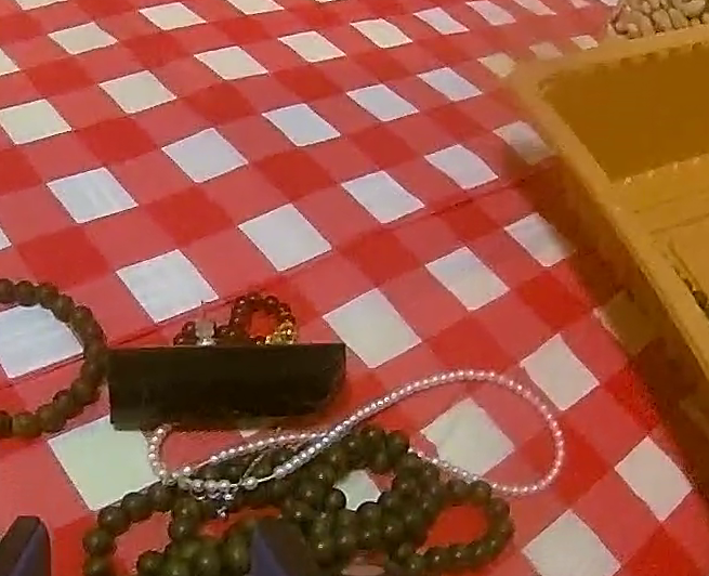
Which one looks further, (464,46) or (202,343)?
(464,46)

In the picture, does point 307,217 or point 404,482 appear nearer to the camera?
point 404,482

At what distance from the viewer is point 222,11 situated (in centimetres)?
42.1

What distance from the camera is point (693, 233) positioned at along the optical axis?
0.37 meters

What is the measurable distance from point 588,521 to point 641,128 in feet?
0.68

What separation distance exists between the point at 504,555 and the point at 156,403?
117 millimetres

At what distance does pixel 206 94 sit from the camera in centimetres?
36.2

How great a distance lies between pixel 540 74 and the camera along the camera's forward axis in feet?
1.12

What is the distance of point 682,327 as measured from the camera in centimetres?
26.1

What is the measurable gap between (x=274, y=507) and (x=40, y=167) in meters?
0.17

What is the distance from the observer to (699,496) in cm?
27.7

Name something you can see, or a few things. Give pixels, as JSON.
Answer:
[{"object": "pearl strand", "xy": [359, 420]}, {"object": "dark bead bracelet", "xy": [3, 357]}]

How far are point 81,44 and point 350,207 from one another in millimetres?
160

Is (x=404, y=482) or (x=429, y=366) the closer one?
(x=404, y=482)

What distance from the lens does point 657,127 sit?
383 mm

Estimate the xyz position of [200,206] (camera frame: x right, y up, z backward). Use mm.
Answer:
(-59, 32, -309)

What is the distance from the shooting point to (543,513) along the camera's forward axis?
254mm

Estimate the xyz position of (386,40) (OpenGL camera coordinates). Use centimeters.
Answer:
(2.3, 13.9, -44.6)
